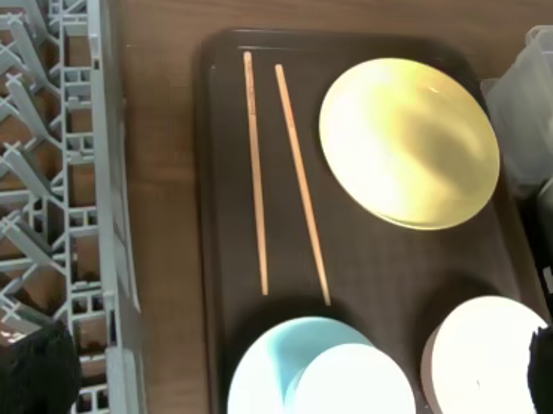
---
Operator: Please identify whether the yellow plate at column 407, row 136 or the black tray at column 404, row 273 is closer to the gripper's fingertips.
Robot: the black tray
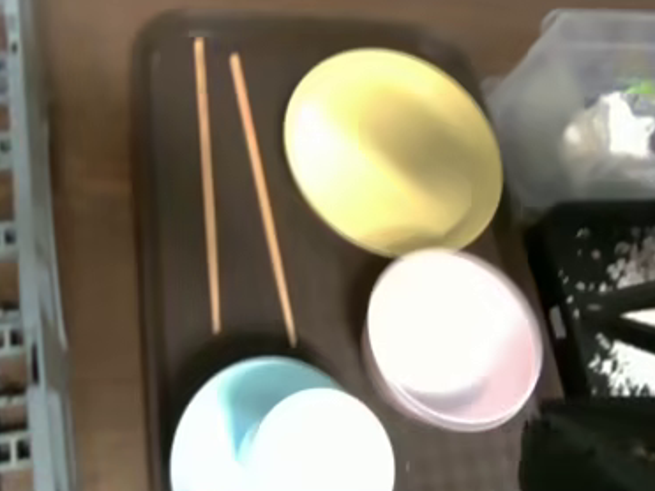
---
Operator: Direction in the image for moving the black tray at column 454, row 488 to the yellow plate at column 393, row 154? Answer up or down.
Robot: up
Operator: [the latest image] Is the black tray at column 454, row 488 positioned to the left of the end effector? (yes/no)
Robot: no
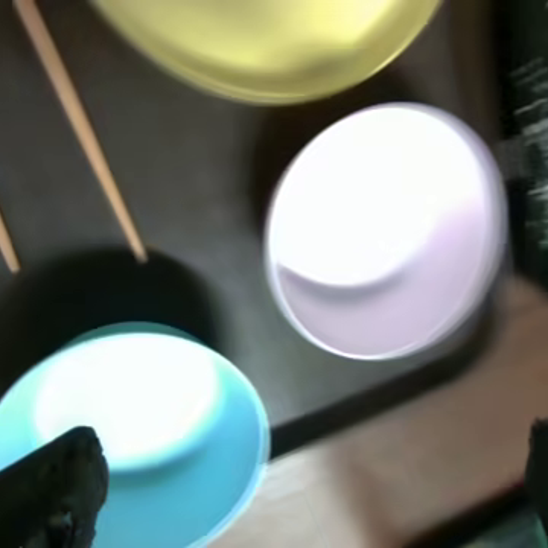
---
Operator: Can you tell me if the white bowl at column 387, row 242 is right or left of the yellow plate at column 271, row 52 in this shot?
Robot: right
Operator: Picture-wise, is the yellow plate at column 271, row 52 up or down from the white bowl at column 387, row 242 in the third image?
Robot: up
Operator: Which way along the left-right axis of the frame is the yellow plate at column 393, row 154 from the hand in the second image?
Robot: right
